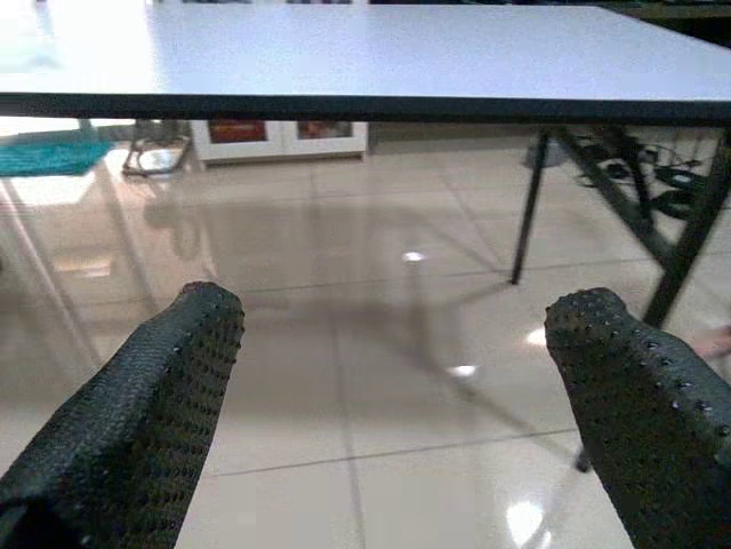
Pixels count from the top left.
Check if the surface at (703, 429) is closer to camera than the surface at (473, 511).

yes

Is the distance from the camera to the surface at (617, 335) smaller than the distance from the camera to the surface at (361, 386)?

yes

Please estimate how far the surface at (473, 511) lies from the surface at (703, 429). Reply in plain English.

32.4 in

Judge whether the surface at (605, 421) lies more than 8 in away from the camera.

no

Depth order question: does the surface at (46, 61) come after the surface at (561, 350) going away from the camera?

yes

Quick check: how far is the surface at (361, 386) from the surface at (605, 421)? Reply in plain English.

My estimate is 35.6 in.

